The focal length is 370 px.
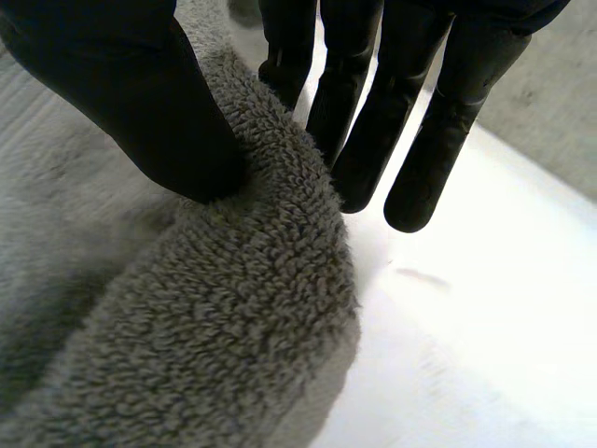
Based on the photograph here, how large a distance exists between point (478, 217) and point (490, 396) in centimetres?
18.2

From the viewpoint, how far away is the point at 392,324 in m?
0.173

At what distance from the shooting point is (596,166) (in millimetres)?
556

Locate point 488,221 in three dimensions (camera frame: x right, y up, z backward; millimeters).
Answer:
(166, -1, -315)

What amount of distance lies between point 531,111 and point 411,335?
0.562 metres

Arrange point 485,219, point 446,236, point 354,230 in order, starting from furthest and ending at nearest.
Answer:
point 485,219 → point 446,236 → point 354,230

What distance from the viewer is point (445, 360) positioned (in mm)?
170

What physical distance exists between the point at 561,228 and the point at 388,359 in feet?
1.133

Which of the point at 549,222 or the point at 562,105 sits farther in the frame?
the point at 562,105

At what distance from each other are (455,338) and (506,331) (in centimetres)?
4.7

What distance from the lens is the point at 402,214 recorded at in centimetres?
11.9

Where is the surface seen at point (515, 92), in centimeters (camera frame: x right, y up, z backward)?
(35.1, 20.4, -58.0)

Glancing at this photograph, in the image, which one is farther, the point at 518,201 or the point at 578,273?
the point at 518,201

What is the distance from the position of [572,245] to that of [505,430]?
0.956 ft

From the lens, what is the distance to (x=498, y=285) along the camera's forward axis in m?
0.244

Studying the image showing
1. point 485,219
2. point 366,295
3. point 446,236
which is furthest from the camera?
point 485,219

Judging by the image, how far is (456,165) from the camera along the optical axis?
0.390m

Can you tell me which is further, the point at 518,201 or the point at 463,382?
the point at 518,201

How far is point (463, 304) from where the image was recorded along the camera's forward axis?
0.210 meters

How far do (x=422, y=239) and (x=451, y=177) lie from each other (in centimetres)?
14.0

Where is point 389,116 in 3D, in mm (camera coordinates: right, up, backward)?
(32, 36, -125)

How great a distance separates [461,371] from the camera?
6.68 inches

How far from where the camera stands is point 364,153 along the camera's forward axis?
12.7 centimetres
